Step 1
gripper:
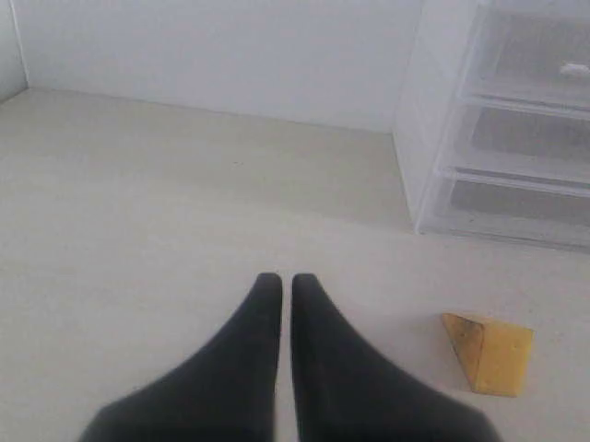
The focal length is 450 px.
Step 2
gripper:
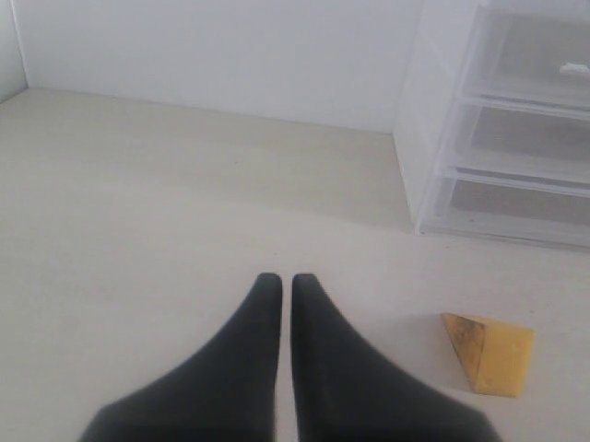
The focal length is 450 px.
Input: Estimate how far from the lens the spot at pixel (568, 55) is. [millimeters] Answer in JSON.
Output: {"result_mm": 376}
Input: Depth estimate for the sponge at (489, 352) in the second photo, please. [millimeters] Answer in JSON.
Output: {"result_mm": 309}
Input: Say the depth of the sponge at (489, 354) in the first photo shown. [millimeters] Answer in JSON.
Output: {"result_mm": 309}
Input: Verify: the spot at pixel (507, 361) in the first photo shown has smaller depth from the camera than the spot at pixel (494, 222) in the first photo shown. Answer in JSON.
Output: {"result": true}
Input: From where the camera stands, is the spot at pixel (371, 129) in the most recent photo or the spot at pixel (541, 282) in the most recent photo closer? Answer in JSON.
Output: {"result": "spot at pixel (541, 282) in the most recent photo"}
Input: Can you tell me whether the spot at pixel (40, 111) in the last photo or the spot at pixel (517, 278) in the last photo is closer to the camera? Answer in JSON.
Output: {"result": "spot at pixel (517, 278) in the last photo"}
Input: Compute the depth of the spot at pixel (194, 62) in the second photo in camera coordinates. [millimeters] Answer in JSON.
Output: {"result_mm": 654}
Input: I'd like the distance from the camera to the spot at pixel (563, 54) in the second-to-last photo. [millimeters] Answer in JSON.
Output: {"result_mm": 377}
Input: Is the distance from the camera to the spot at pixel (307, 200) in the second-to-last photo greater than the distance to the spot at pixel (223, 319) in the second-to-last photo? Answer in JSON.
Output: {"result": true}
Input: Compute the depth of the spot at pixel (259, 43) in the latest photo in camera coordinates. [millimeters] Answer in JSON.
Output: {"result_mm": 628}
